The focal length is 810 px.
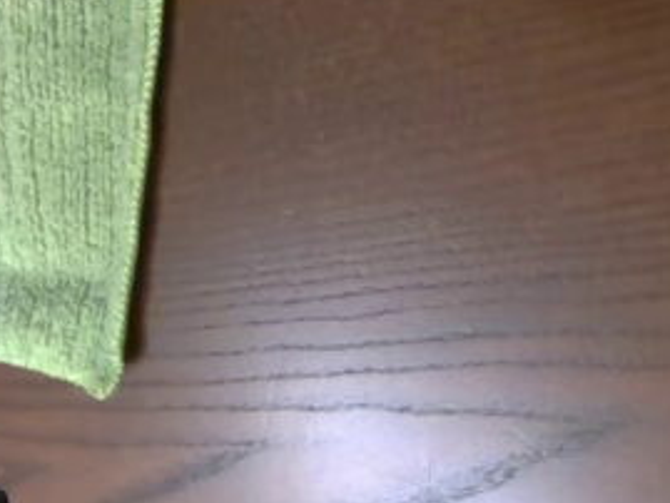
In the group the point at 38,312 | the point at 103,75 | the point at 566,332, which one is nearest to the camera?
the point at 566,332

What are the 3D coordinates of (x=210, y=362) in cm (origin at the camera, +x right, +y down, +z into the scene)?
(-3.8, 3.4, 25.3)

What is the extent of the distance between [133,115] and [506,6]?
0.366 ft

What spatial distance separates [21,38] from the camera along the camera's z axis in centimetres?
24.7

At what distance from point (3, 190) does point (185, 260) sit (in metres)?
0.064

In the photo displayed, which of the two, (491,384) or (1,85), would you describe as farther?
(1,85)

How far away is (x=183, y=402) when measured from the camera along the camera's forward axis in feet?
0.847

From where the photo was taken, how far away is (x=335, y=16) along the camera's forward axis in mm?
219

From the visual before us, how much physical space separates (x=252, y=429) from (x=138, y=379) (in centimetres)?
4.0

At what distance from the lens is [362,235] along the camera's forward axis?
23.0 cm

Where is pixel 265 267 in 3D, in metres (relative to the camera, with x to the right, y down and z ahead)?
(-0.020, 0.005, 0.241)

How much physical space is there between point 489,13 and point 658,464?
0.132 meters

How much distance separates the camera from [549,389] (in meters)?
0.223

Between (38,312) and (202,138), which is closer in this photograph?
(202,138)

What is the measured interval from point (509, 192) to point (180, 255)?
10.0cm

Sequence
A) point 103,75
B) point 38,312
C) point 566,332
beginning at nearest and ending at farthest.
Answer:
point 566,332 → point 103,75 → point 38,312

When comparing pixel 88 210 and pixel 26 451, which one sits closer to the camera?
pixel 88 210

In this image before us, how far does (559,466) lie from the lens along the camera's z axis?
0.744ft

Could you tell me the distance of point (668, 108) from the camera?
0.199 metres

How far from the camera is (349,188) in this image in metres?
0.228

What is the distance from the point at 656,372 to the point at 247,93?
13.7 centimetres

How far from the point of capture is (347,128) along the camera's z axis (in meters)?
0.225

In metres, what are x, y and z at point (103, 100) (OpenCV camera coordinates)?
(-0.068, -0.044, 0.244)
